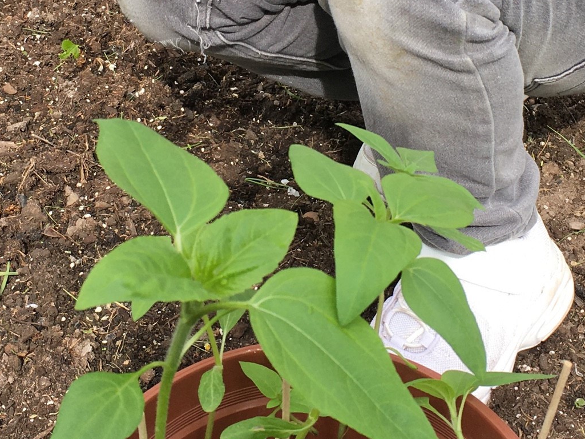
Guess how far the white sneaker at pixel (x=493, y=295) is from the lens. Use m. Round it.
Approximately 0.88 meters
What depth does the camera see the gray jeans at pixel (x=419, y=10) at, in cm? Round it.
Approximately 80 centimeters
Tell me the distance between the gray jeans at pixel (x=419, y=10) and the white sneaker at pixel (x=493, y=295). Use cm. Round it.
Approximately 21 centimeters
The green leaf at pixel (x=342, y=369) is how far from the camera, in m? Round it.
Approximately 0.50 meters
